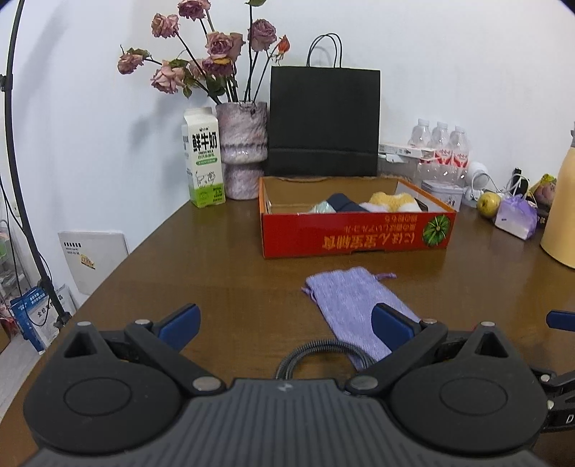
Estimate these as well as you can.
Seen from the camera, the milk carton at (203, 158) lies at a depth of 56.5 centimeters.
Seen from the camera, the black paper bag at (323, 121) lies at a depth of 55.8 centimeters.
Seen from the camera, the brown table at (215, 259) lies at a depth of 39.4 centimeters.
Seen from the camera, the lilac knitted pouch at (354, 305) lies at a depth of 28.5 centimeters.
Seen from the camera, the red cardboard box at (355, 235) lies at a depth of 38.5 centimeters.
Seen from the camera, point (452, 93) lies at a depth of 57.6 centimeters.
